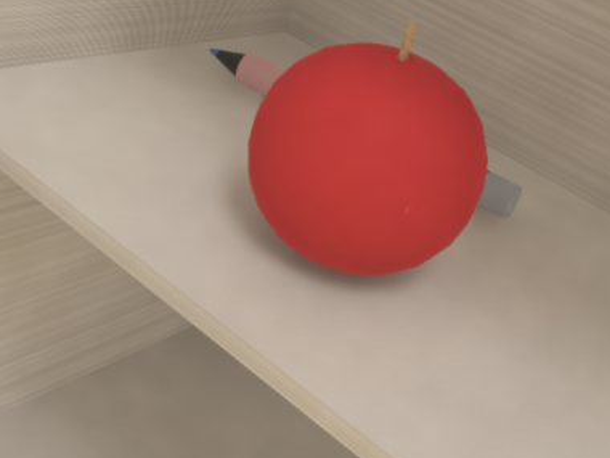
What's the depth of the surface at (x=379, y=193) in this frame in metres? A rough figure will do.
Answer:
0.23
Identify the one closer to the camera: the surface at (x=228, y=380) or the surface at (x=23, y=352).
Answer:
surface at (x=23, y=352)
I'd like the distance from the camera to the surface at (x=82, y=290). Report lengths in metres. A rough figure will do.
Answer:
0.42
Please tell me the depth of the surface at (x=66, y=368) as seen from the camera. Report lengths in metres. A rough figure will do.
Answer:
0.44
